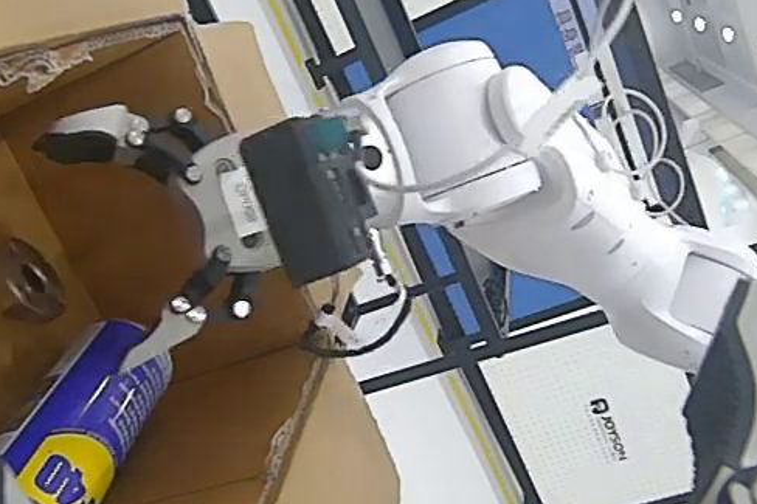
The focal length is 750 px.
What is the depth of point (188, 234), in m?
0.49
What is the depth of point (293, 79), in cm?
316.4
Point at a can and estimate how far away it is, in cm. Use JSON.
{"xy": [67, 450], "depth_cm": 36.7}
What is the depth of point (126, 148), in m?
0.37
